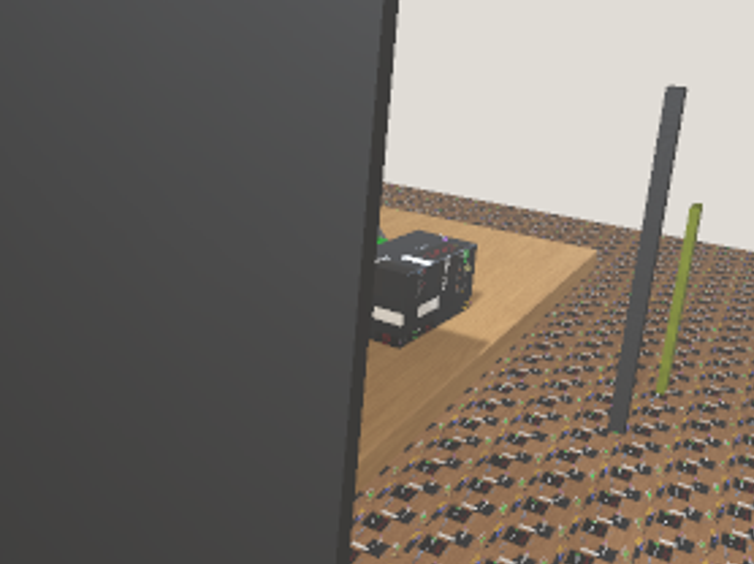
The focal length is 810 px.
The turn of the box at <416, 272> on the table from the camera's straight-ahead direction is 30°.
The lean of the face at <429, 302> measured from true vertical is 0°.
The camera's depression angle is 18°.
